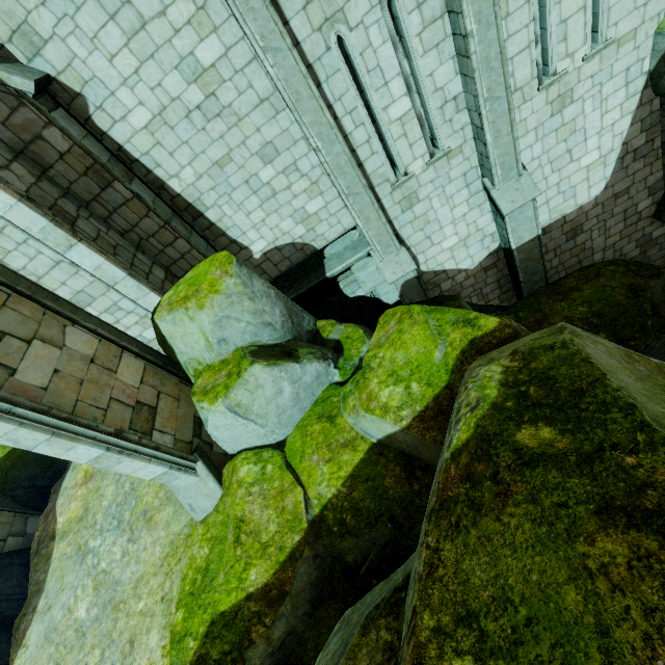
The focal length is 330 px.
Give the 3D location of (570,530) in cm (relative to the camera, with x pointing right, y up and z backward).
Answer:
(164, -136, -229)

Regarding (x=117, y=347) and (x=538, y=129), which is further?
(x=538, y=129)

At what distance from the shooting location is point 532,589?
2.25 metres

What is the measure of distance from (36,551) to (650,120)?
1832 cm

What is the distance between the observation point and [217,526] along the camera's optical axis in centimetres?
586

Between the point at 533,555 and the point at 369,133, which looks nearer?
the point at 533,555

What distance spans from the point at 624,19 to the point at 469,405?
27.9ft

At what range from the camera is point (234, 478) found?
5730mm

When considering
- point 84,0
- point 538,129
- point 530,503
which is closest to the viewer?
point 530,503

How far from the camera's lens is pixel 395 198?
314 inches

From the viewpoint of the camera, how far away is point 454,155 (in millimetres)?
7527

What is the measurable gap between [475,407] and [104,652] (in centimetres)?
774

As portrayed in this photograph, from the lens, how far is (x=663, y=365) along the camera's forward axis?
11.4ft

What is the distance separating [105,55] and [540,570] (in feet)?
30.5

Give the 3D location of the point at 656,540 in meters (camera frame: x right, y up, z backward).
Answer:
(2.00, -1.29, -2.06)

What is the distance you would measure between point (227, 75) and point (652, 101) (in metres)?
9.33

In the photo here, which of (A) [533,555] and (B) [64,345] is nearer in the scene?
(A) [533,555]

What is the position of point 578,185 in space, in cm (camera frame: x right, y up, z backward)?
(631, 378, -854)

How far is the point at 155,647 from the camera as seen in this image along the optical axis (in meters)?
5.41

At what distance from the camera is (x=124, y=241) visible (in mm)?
7367

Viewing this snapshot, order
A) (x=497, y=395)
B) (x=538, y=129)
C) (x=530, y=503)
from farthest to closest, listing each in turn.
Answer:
1. (x=538, y=129)
2. (x=497, y=395)
3. (x=530, y=503)

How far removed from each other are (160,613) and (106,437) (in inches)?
135

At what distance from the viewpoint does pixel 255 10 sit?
4832 millimetres
